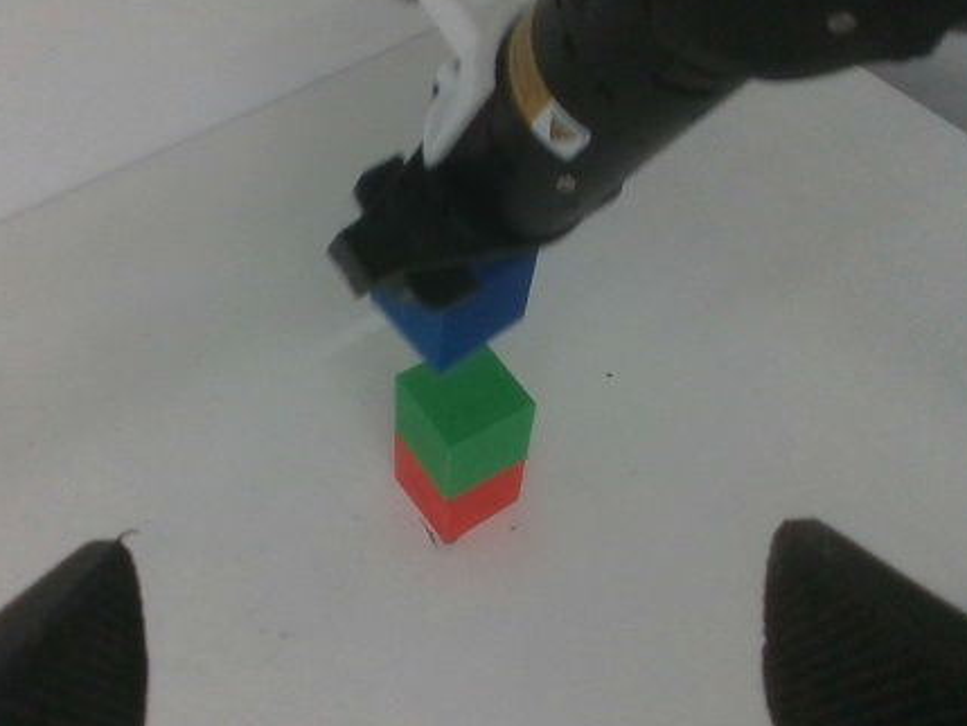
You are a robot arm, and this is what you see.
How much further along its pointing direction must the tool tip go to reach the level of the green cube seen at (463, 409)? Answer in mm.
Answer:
341 mm in the pointing direction.
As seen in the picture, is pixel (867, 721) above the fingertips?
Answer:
No.
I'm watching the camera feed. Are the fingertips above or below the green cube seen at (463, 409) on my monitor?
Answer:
The fingertips appear below the green cube seen at (463, 409) in the frame.
